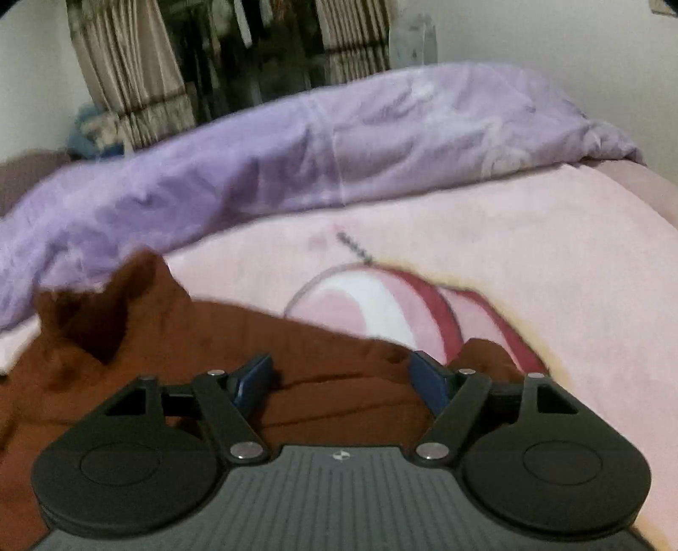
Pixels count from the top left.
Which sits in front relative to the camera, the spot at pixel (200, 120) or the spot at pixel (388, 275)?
The closer one is the spot at pixel (388, 275).
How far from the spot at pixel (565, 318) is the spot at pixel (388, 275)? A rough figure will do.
I get 13 cm.
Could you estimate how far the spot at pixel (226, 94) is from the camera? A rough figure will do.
Approximately 254 cm.
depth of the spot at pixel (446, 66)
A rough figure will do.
52 cm, roughly.
